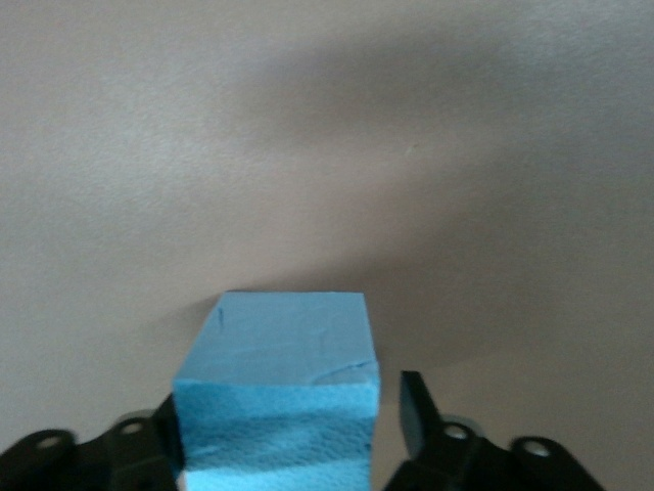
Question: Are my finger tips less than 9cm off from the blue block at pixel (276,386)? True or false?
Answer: True

